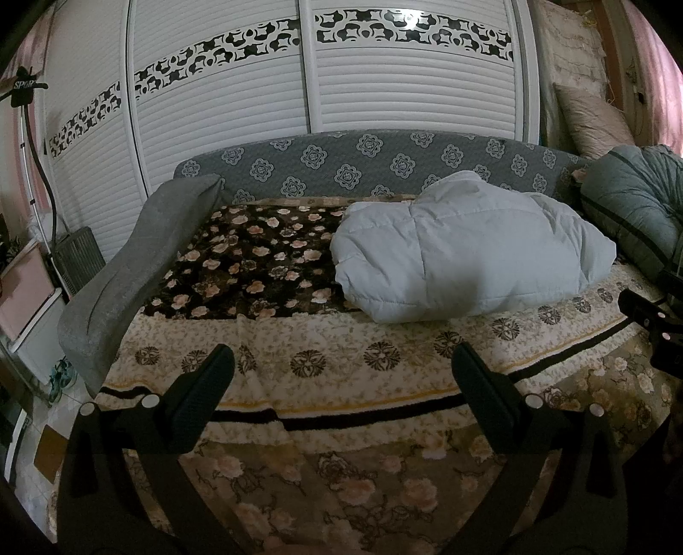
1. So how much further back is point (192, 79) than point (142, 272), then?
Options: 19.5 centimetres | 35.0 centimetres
35.0 centimetres
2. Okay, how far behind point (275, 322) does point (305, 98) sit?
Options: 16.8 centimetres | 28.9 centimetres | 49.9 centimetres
49.9 centimetres
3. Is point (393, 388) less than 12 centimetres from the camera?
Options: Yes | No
No
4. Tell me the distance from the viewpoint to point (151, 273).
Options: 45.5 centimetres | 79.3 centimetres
45.5 centimetres
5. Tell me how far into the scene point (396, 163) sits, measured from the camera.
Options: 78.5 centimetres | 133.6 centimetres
78.5 centimetres
